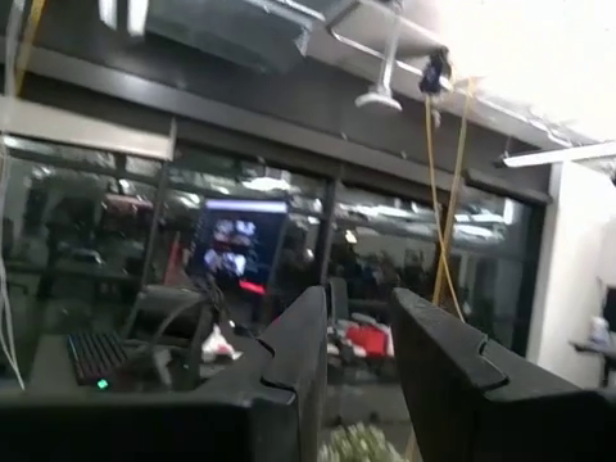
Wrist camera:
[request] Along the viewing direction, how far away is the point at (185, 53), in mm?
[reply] approximately 3380 mm
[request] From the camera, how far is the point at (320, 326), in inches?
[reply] approximately 3.3 in
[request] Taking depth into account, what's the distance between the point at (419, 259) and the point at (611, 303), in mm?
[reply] approximately 1826 mm
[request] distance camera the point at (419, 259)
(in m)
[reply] approximately 4.449 m
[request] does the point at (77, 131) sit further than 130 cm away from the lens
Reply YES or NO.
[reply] YES
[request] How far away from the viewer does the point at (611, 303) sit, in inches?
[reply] approximately 117.4 in
